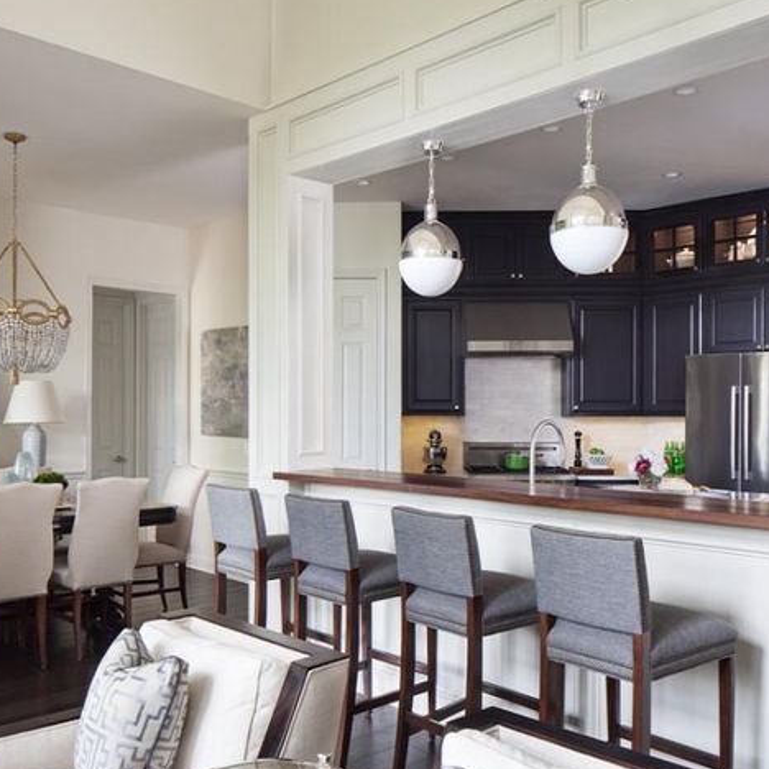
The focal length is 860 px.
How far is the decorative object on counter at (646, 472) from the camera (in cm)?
562.1
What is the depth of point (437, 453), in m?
6.70
